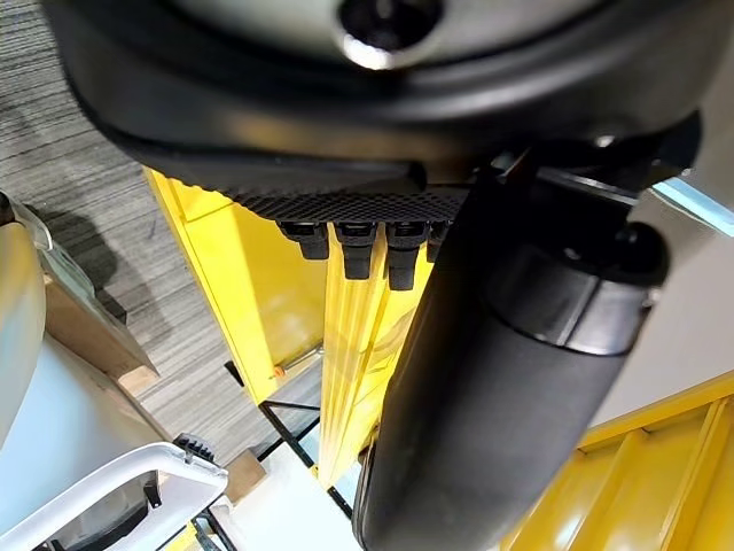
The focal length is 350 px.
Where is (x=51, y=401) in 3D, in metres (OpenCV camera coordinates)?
(-0.383, 0.128, 0.394)

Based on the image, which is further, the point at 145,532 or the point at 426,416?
the point at 145,532

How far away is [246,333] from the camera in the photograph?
89.8cm

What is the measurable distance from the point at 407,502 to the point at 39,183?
78.1 cm

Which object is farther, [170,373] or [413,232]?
[170,373]

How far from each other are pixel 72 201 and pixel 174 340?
535mm

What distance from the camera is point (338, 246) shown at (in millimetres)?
211

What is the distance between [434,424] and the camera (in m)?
0.07

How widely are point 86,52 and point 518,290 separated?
0.07 metres

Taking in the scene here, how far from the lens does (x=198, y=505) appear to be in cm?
65.4

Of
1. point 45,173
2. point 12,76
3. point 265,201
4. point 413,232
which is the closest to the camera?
point 265,201

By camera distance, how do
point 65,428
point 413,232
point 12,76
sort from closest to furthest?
point 413,232 → point 65,428 → point 12,76

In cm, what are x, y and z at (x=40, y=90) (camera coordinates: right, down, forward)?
(-49.9, -29.1, 49.0)

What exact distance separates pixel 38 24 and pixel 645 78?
71.8 cm

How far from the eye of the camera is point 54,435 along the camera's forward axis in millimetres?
370

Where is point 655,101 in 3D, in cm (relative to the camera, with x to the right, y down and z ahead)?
(3.6, -2.5, 4.5)

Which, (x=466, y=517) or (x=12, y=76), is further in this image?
(x=12, y=76)

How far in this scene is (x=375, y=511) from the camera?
8.5 centimetres

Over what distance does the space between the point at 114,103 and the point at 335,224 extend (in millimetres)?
87

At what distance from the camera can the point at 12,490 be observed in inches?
13.00

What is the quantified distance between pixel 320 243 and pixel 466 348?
0.361ft

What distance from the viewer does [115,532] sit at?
0.57 meters

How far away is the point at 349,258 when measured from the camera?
0.17m
